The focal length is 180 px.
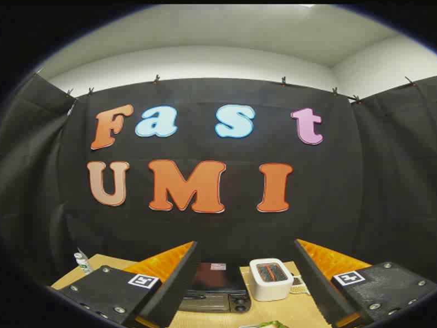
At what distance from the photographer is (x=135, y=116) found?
934mm

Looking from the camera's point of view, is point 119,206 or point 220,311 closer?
point 220,311

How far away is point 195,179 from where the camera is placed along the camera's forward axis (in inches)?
33.98

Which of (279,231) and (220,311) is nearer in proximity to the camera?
(220,311)

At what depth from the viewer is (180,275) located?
9.4 centimetres

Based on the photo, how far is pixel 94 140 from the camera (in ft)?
2.98

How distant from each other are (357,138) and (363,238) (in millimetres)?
761

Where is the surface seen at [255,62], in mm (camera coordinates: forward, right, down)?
(2007, 410, -1548)

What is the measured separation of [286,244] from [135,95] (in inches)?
51.81

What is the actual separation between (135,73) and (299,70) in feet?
7.21

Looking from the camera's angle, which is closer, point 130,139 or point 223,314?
point 223,314

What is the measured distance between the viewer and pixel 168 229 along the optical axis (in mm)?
824

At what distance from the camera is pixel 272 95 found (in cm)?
96.5

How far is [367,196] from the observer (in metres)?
0.82

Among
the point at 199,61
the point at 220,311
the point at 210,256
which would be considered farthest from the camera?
the point at 199,61

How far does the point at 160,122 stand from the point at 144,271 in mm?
936

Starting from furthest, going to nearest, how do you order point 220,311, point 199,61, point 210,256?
1. point 199,61
2. point 210,256
3. point 220,311

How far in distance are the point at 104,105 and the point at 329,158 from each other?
1.45 metres

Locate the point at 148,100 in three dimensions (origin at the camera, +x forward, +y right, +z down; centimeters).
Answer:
(95.5, -42.1, -43.6)

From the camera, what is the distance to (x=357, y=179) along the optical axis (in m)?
0.86

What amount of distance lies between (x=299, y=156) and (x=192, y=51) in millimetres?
2195

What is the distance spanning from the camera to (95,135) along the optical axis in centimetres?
91.5

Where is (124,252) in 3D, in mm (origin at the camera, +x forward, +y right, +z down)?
(802, -557, 537)
